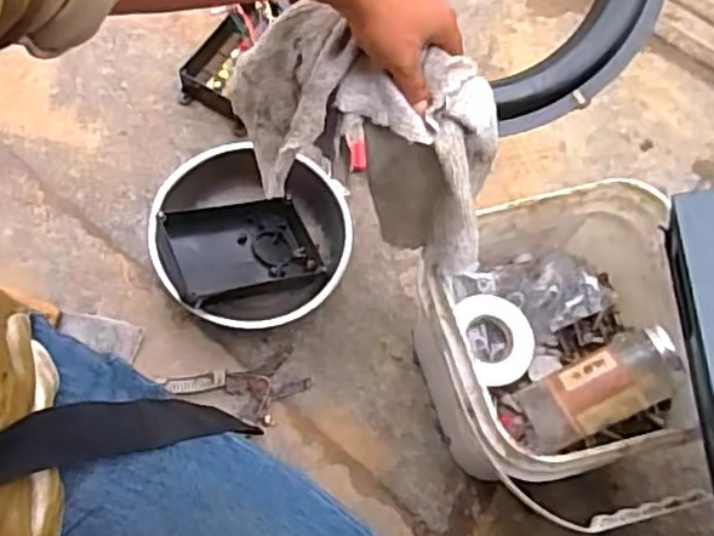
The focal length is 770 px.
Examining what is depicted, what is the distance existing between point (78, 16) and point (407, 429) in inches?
21.21

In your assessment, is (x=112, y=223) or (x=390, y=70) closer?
(x=390, y=70)

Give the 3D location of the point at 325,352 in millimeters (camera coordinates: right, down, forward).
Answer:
(-34, 85, 794)

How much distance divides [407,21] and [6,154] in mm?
559

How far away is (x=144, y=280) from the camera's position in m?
0.797

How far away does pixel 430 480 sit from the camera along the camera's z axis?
755 mm

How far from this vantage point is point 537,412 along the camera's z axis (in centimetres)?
67.3

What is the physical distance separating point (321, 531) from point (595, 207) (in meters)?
0.372

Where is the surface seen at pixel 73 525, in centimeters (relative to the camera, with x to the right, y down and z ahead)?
(-15.5, 14.1, 41.4)

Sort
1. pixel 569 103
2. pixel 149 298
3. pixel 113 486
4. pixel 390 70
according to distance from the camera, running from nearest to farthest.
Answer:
pixel 113 486 → pixel 390 70 → pixel 569 103 → pixel 149 298

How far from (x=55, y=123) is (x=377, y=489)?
0.539 metres

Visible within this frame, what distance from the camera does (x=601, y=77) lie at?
0.575 meters

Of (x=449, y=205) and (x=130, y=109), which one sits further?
(x=130, y=109)

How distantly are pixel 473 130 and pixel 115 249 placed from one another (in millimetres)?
430

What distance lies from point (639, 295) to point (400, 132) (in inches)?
12.71

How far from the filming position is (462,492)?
2.474 feet

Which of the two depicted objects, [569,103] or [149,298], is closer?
[569,103]

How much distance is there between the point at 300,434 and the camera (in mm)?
759

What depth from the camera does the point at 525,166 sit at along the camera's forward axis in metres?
0.904

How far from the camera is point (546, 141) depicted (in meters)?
0.905

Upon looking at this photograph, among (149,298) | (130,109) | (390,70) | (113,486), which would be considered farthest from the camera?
(130,109)

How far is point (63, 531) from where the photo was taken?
1.351ft

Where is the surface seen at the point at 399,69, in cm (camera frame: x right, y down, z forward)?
(2.7, -13.1, 51.2)
